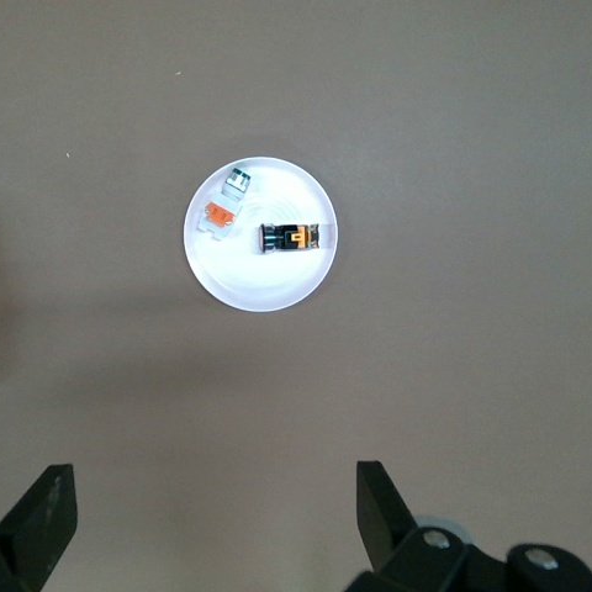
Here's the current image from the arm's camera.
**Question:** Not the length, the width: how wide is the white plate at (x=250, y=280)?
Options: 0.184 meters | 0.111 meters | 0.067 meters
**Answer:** 0.184 meters

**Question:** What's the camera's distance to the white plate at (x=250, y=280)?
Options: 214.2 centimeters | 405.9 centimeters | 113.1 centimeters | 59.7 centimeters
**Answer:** 59.7 centimeters

